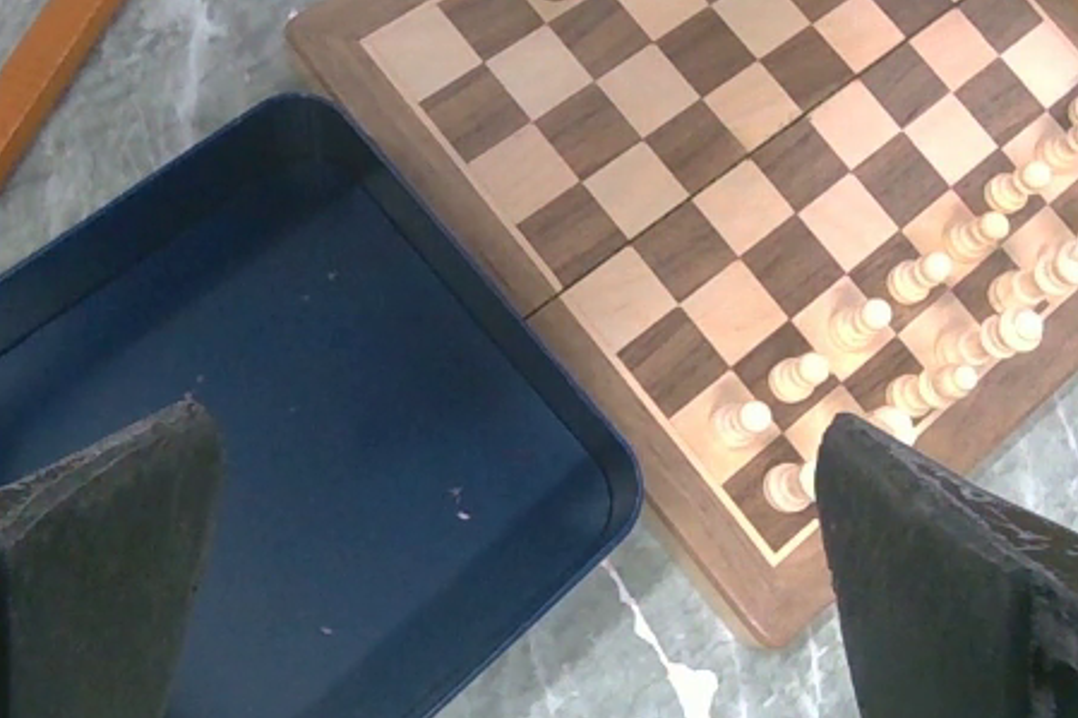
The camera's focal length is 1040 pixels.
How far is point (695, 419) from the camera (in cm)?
37.0
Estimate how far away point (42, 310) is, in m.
0.35
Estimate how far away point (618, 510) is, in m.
0.36
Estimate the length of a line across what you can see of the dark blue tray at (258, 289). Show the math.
True size ≈ 19.8 cm
Opposite edges: (61, 236), (429, 714)
Size in the image = sqrt((429 - 61)^2 + (714 - 236)^2) = 603 px
